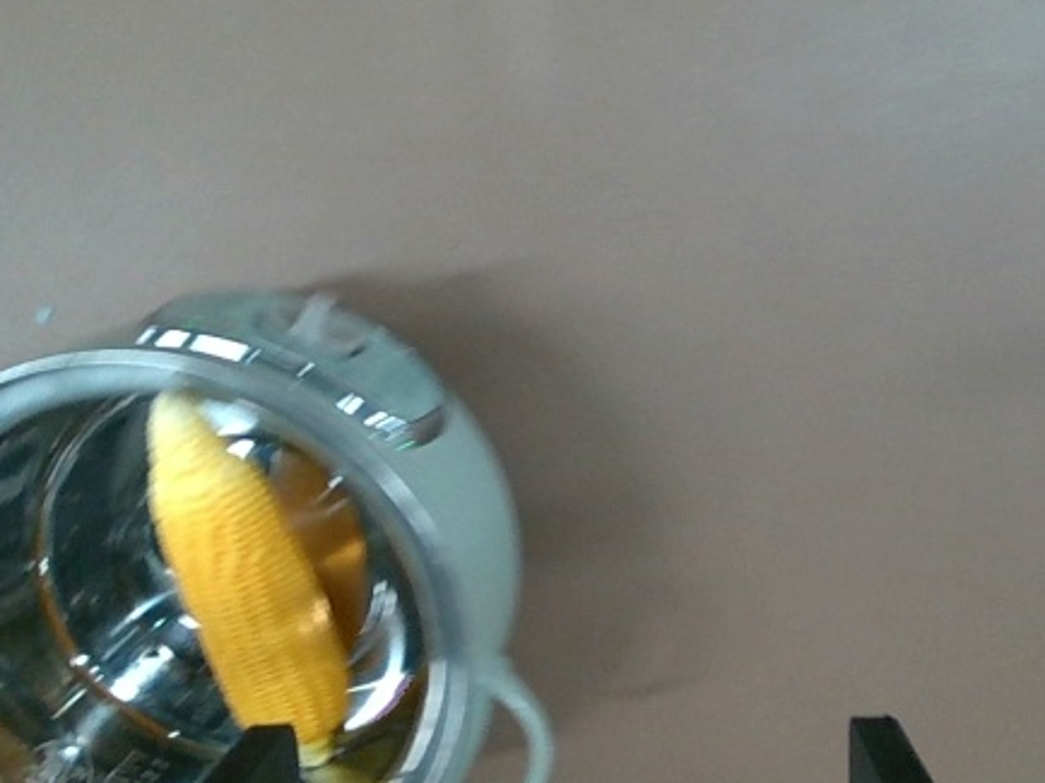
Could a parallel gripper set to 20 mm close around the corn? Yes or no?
No.

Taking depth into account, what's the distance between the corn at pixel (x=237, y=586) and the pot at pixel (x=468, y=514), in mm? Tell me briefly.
About 86 mm.

